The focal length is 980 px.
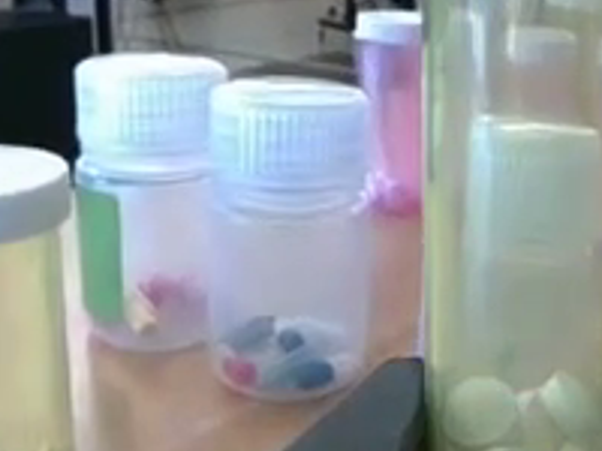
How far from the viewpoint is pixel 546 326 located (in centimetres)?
8.4

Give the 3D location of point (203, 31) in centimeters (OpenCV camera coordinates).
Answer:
(-49.3, -102.4, 531.1)

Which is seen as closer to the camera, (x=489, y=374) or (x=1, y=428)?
(x=489, y=374)

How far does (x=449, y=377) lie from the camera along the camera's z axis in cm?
9.0

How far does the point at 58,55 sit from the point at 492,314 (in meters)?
3.645

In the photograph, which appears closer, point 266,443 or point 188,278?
point 266,443

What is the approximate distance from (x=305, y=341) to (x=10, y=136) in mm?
3402

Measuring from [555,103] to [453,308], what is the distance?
0.071ft

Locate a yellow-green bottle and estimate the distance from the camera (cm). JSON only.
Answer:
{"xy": [555, 233], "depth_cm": 8.2}

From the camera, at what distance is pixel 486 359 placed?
0.087 meters

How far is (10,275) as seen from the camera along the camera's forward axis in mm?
139

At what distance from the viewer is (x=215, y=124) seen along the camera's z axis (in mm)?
193

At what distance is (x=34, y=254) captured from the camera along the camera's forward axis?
14.1 centimetres

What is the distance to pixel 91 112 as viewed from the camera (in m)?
0.209

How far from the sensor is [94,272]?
219 millimetres

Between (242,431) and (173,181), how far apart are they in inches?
2.17

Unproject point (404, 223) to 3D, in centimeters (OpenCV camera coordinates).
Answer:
(3.3, 0.0, 30.6)
